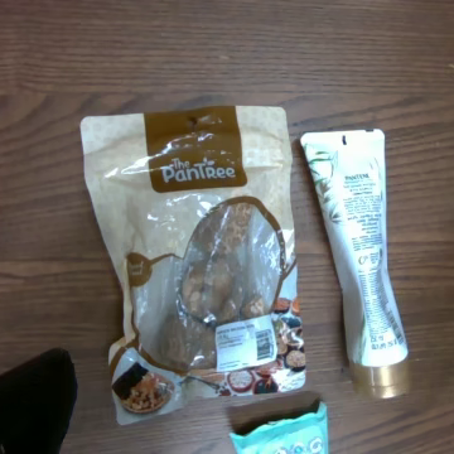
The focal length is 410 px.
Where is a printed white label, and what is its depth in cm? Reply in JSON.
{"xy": [245, 338], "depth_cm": 31.4}
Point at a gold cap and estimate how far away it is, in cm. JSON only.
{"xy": [378, 382], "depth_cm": 31.0}
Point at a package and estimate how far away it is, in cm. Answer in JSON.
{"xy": [188, 169], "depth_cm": 29.7}
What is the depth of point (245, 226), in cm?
31.3
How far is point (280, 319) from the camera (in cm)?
32.8
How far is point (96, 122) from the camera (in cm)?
29.3
